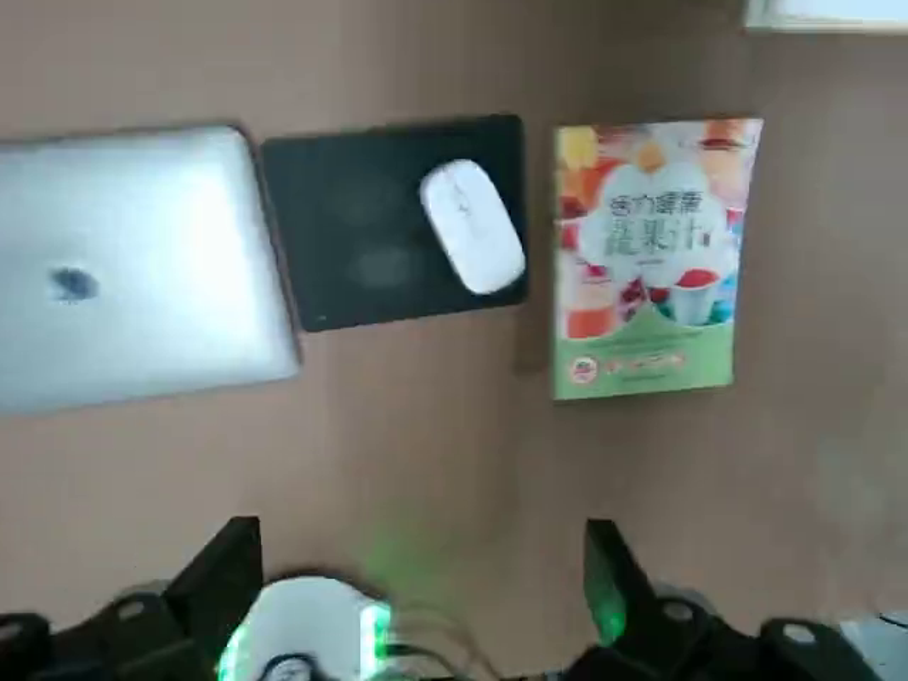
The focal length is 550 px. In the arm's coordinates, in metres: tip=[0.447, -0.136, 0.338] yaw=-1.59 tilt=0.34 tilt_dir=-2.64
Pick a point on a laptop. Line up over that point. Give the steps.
Laptop: pixel (144, 291)
Where the gripper would land: (381, 245)
Gap right in the image ≈ -0.194 m
Gap up in the image ≈ -0.027 m
Image right, in the arm's axes = (cos(yaw), sin(yaw)) = (cos(-1.59), sin(-1.59)) = (-0.019, -1.000)
Image up, in the arm's axes = (-sin(yaw), cos(yaw)) = (1.000, -0.019)
Move = gap right × image right + gap up × image up = -0.194 × (-0.019, -1.000) + (-0.027) × (1.000, -0.019) = (-0.023, 0.195) m
Target = tip + move = (0.447, -0.136) + (-0.023, 0.195) = (0.424, 0.059) m
Distance to move = √((-0.023)² + 0.195²) = 0.196 m
Lined up before the move (within 0.02 m)? 0.196 ≥ 0.02, so no
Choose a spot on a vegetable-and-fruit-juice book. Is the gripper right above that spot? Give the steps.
Vegetable-and-fruit-juice book: pixel (650, 209)
Where the gripper would land: (381, 245)
Gap right in the image ≈ 0.235 m
Gap up in the image ≈ 0.023 m
Image right, in the arm's axes = (cos(yaw), sin(yaw)) = (cos(-1.59), sin(-1.59)) = (-0.019, -1.000)
Image up, in the arm's axes = (-sin(yaw), cos(yaw)) = (1.000, -0.019)
Move = gap right × image right + gap up × image up = 0.235 × (-0.019, -1.000) + 0.023 × (1.000, -0.019) = (0.019, -0.235) m
Target = tip + move = (0.447, -0.136) + (0.019, -0.235) = (0.466, -0.371) m
Distance to move = √(0.019² + (-0.235)²) = 0.236 m
Lined up (within 0.02 m)? 0.236 ≥ 0.02, so no
